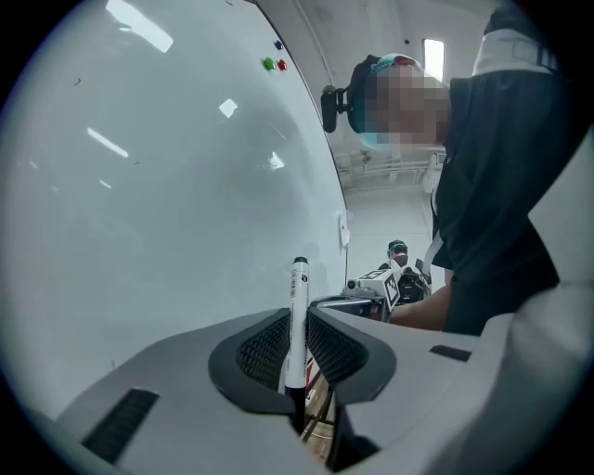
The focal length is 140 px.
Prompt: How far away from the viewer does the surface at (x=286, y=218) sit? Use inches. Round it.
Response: The surface at (x=286, y=218) sits about 8 inches away.

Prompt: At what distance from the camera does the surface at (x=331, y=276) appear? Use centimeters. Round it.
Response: Roughly 47 centimeters from the viewpoint.

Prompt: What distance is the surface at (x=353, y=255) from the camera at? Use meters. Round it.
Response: 2.31 meters from the camera.

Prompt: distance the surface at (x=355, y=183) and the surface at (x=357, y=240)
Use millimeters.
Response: 1187 millimeters or so.

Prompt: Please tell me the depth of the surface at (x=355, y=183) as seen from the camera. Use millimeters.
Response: The camera is 2593 millimeters from the surface at (x=355, y=183).

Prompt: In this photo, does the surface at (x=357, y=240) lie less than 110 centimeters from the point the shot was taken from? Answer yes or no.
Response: no

